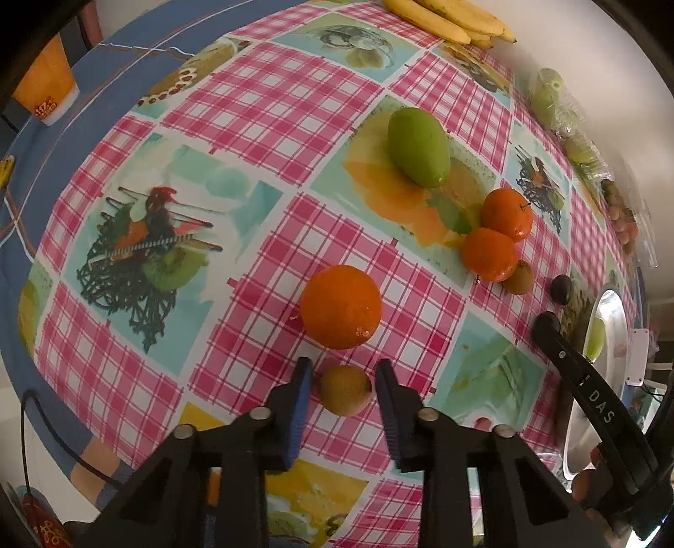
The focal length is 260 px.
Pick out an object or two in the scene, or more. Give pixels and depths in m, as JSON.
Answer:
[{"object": "large orange", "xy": [341, 305], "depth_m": 0.104}, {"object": "small yellow-brown fruit", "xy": [345, 391], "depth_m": 0.107}]

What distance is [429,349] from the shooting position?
0.470 feet

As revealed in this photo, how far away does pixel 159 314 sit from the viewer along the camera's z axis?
110mm

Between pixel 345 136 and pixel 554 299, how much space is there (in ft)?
0.71

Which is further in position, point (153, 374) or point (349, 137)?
point (349, 137)

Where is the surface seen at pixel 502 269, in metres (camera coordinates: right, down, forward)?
(0.094, -0.016, 0.130)

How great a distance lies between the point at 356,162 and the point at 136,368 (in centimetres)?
17.6

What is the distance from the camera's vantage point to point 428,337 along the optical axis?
0.472 feet

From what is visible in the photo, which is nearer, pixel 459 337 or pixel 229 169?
pixel 229 169

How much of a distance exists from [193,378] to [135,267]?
69mm

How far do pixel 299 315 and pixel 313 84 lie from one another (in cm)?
16.6

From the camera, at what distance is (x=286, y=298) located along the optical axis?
5.01 inches

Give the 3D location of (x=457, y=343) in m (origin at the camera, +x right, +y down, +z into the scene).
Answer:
(0.072, 0.029, 0.148)

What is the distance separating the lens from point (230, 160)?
12.6cm

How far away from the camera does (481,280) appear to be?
15.8 centimetres

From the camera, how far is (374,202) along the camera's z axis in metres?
0.14

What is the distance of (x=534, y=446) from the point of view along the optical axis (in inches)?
6.43
